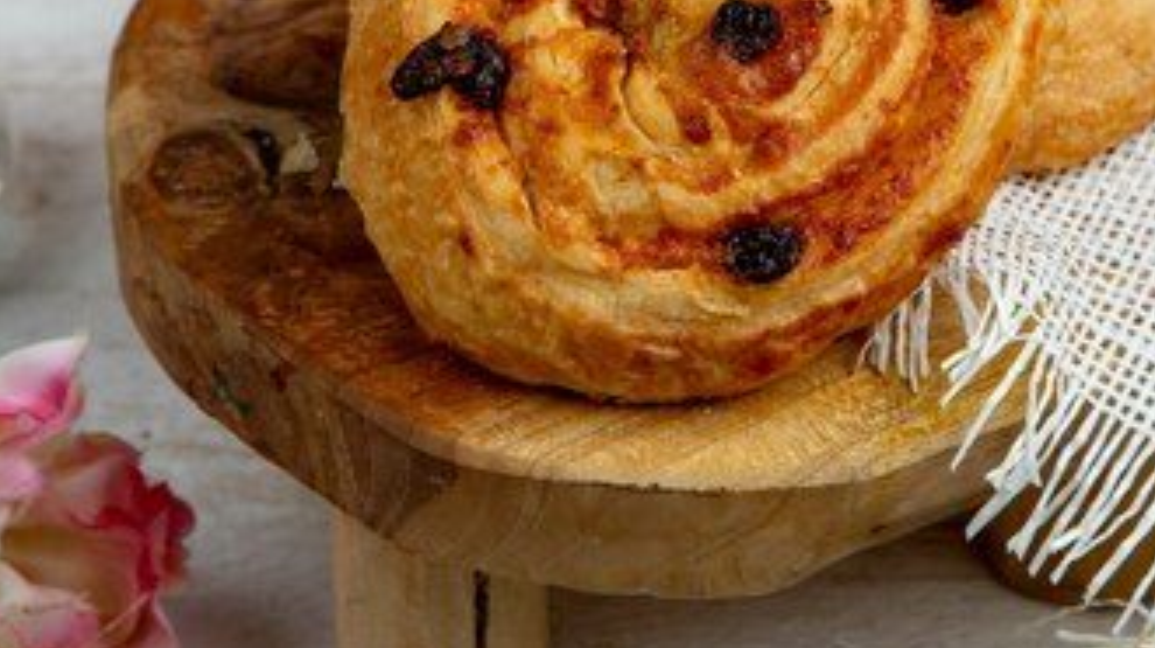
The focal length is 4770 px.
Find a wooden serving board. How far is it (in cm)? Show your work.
Position in the image: (404, 397)
Edge pixels: (131, 19), (684, 593)
Apparent span = √((684 − 131)² + (593 − 19)²) = 797 px
Actual span ≈ 11.5 cm
Depth = focal length × actual span / apparent span = 4770 × 11.5 / 797 = 68.8 cm
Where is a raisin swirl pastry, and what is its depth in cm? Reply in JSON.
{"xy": [687, 64], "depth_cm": 68.2}
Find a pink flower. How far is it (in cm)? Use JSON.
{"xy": [50, 551], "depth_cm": 72.3}
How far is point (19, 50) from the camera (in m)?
0.848
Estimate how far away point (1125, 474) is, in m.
0.694
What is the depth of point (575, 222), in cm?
67.3
